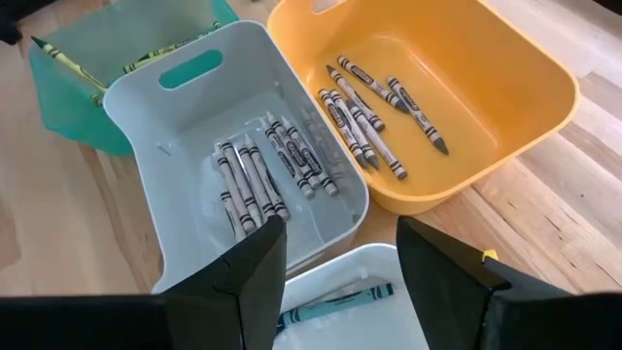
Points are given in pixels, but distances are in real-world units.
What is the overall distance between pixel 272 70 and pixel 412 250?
0.23 m

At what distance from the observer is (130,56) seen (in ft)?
1.16

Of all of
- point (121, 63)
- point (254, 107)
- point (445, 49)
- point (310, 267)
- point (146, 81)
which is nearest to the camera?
point (310, 267)

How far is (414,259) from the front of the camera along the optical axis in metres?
0.09

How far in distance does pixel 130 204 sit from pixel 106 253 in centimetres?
4.6

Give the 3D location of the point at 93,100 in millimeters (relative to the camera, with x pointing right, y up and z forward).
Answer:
(-238, 79, 333)

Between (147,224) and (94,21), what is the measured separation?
0.696ft

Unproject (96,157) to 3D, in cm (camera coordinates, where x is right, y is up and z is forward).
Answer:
(-22.6, 1.7, 32.0)

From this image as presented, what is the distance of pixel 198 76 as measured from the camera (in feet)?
0.89

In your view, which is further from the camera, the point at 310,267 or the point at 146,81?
the point at 146,81

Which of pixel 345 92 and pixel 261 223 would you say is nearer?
pixel 261 223

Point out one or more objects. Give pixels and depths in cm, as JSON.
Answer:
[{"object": "white tray", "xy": [335, 277], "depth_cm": 20.0}, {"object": "orange tray", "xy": [544, 108], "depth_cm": 20.8}, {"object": "grey tray", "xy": [137, 117], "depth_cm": 26.1}]

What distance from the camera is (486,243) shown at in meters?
0.24

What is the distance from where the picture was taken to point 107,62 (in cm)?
34.3

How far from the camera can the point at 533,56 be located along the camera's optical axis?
0.21m

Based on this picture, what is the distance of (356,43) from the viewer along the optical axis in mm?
319

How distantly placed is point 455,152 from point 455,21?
10.5 cm

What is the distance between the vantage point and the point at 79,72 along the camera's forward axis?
317 mm
